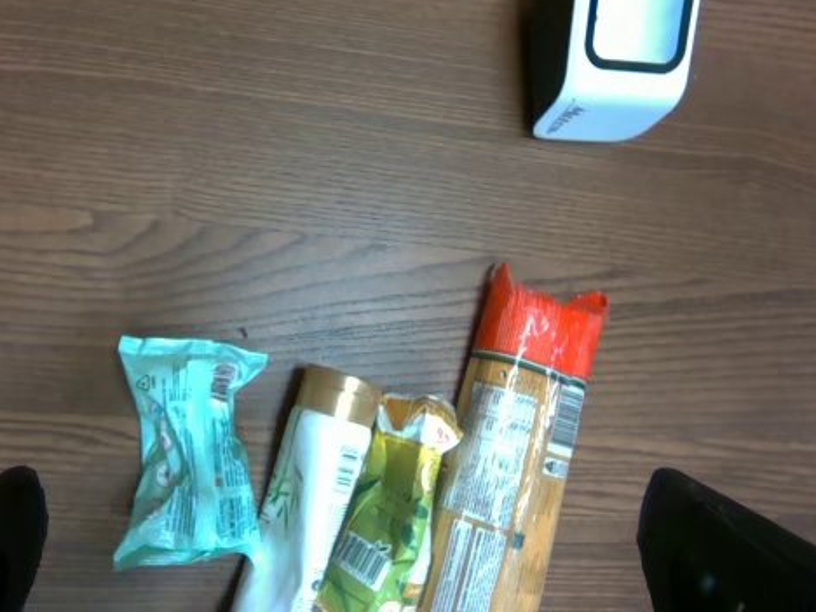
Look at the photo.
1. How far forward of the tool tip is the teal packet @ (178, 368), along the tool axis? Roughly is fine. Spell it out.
twenty centimetres
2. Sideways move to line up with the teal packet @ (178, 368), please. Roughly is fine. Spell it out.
left: nine centimetres
